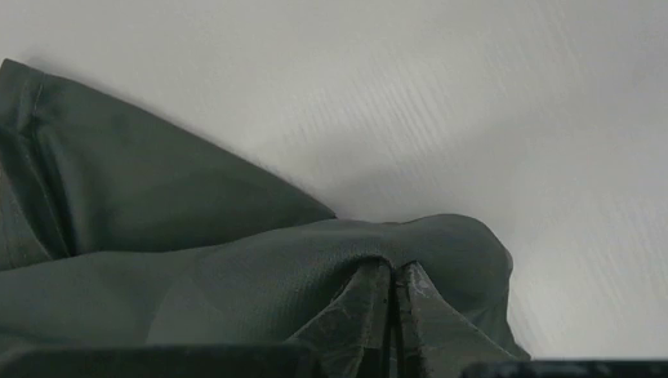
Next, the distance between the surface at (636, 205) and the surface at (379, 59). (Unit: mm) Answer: My estimate is 160 mm.
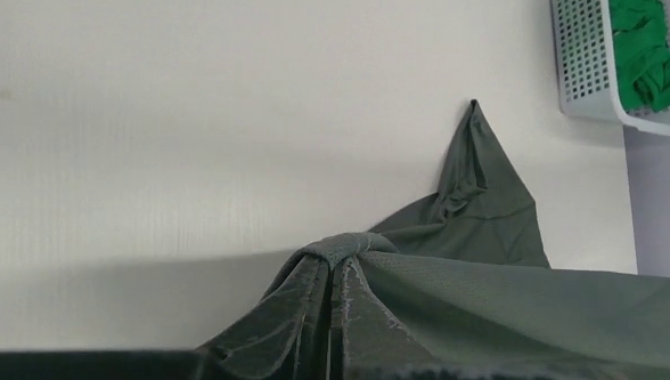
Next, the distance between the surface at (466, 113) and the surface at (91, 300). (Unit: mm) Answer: My estimate is 448 mm.
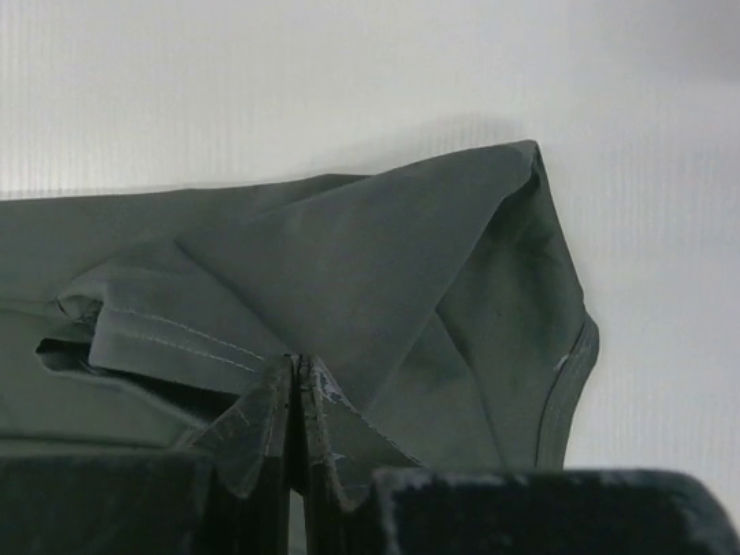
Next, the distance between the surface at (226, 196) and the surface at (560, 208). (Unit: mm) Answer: My estimate is 149 mm.
